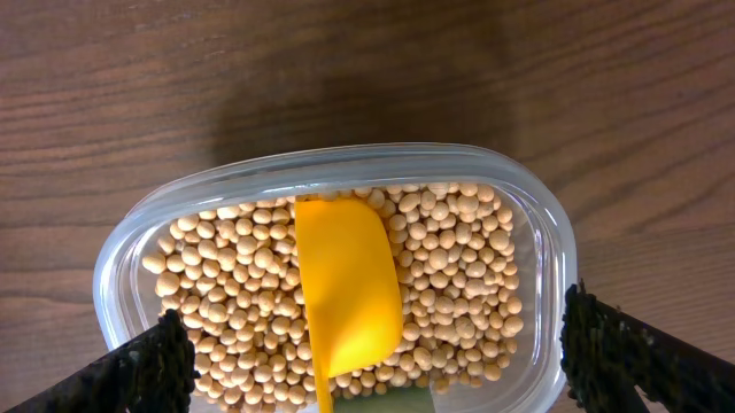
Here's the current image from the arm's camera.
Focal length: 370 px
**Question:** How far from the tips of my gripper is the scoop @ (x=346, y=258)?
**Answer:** 3.9 cm

